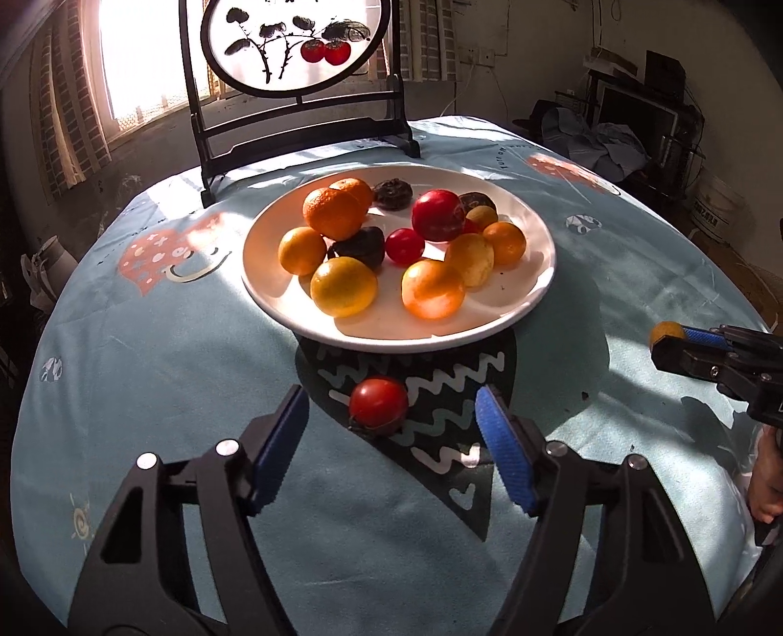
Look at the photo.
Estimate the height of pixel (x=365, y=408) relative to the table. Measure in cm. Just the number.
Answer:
2
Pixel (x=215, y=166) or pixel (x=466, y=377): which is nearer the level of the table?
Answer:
pixel (x=466, y=377)
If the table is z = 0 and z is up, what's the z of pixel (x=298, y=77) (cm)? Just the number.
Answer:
15
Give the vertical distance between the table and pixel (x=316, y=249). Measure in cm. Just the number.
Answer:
3
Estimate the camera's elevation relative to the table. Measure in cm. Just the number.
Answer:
15
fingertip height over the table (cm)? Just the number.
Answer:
3
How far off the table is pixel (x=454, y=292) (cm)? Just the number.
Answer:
3
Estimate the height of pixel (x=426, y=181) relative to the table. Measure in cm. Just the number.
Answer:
2
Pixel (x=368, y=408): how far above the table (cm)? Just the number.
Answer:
2
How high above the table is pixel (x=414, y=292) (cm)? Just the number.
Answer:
3
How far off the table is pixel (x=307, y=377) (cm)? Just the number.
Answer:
0
